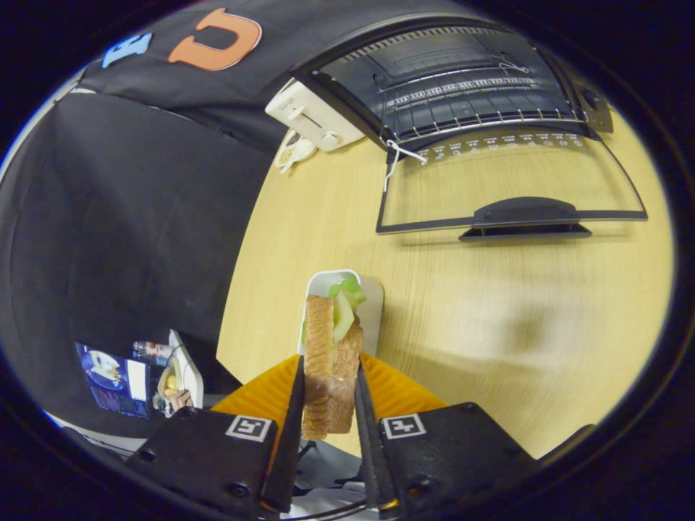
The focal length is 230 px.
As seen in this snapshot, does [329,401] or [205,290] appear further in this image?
[205,290]

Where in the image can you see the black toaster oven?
[461, 79]

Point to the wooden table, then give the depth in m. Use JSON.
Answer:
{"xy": [512, 304], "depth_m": 0.169}

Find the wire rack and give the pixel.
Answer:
(476, 108)

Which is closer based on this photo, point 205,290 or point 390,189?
point 390,189

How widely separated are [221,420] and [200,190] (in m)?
0.840

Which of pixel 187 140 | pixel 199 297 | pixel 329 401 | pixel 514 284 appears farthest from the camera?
pixel 199 297

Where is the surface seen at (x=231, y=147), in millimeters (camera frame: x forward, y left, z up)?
(694, 425, 494)

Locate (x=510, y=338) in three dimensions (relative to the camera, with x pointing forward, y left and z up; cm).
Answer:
(15.8, -14.8, -7.8)

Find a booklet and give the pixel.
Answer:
[114,376]

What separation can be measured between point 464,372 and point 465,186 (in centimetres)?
22.7

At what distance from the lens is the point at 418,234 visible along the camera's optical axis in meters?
0.260

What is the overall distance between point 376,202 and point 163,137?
794mm

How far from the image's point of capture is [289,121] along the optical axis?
319 millimetres

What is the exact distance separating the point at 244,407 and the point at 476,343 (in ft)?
0.640

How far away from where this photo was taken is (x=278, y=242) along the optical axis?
446mm

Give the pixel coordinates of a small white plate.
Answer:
(373, 304)

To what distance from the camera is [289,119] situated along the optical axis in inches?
12.25

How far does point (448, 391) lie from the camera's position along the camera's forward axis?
0.172 metres

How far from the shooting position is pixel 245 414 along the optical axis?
0.062 m

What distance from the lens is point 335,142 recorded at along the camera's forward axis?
0.373m

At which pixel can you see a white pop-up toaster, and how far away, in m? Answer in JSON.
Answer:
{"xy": [313, 116], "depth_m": 0.300}

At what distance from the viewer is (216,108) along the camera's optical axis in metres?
0.536
